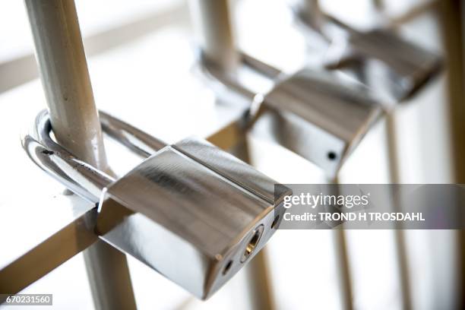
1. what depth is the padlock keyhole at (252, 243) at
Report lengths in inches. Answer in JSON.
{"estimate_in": 15}
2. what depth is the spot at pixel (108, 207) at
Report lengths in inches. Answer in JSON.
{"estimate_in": 14}
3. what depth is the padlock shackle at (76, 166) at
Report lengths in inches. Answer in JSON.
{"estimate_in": 15}
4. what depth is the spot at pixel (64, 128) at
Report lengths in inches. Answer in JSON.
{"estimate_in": 15}
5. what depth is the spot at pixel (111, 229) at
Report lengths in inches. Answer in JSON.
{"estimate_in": 14}
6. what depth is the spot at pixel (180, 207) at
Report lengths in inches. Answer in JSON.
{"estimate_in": 14}
